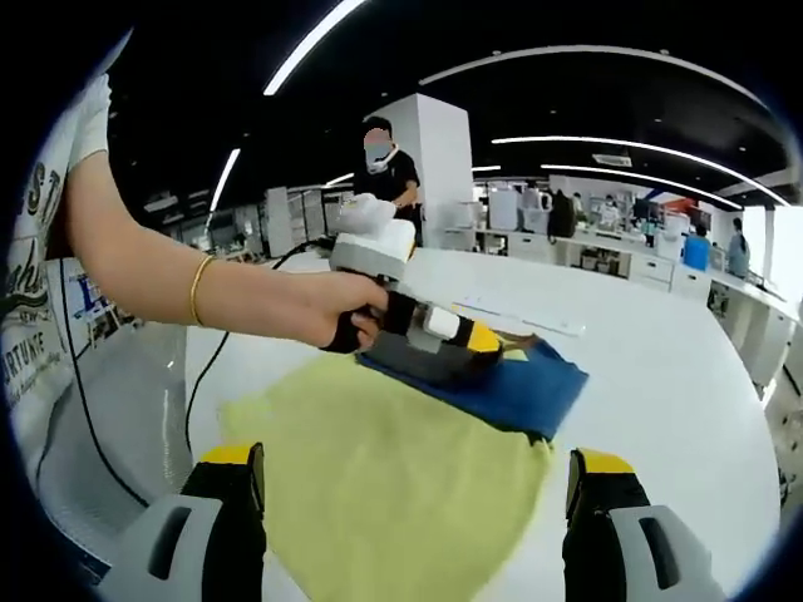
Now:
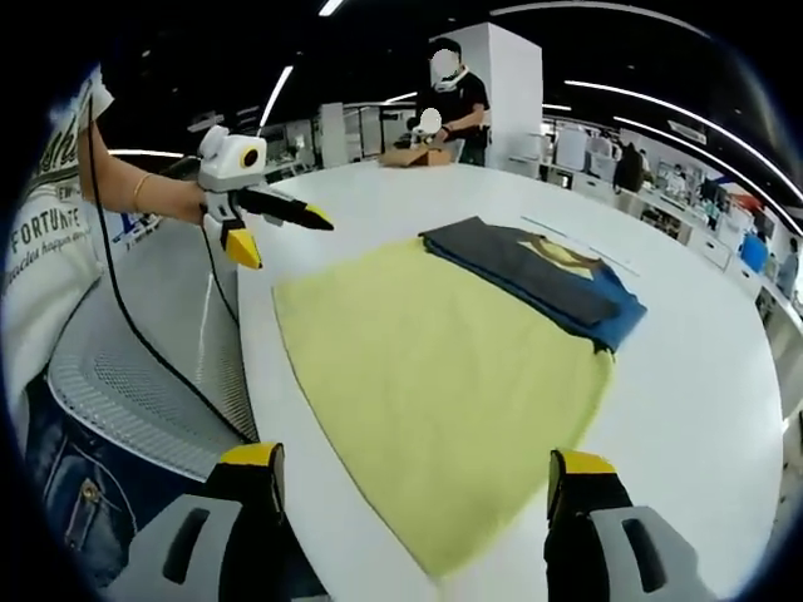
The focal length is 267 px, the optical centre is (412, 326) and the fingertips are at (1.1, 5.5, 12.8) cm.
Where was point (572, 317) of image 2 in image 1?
[504, 413]
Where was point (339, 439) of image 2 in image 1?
[291, 564]
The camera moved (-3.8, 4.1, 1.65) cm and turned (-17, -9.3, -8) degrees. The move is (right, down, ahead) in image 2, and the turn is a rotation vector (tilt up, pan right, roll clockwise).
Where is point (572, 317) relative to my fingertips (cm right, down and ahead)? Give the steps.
In image 1: (504, 413)
Lens distortion: too large to triangulate
Estimated depth ≈ 25.2 cm
Right of the camera ≈ 17.3 cm
Down from the camera ≈ -0.9 cm
Offset = (right, down, depth) - fingertips = (17.3, -0.9, 25.2) - (1.1, 5.5, 12.8) = (16.2, -6.4, 12.4) cm
Between the fingers? no
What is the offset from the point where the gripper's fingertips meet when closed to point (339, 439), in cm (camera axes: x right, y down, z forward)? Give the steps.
In image 1: (291, 564)
Lens distortion: too large to triangulate
Estimated depth ≈ 17.0 cm
Right of the camera ≈ -5.1 cm
Down from the camera ≈ 7.9 cm
Offset = (right, down, depth) - fingertips = (-5.1, 7.9, 17.0) - (1.1, 5.5, 12.8) = (-6.2, 2.4, 4.2) cm
Between the fingers? no
